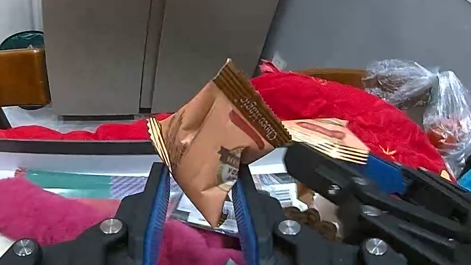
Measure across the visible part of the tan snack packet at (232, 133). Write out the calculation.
Physical size ≈ 4.3 cm
Edges: (174, 179), (267, 107)
Size in the image = √((267 − 174)² + (179 − 107)²) = 118 px
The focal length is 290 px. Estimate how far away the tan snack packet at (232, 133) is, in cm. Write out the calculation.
Distance = focal length × physical size / size in the image = 290 × 4.3 / 118 = 10.6 cm
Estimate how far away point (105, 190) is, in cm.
20.8
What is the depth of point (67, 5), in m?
0.894
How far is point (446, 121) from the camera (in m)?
0.351
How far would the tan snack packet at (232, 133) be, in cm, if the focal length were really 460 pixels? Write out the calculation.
Distance = focal length × physical size / size in the image = 460 × 4.3 / 118 = 16.8 cm
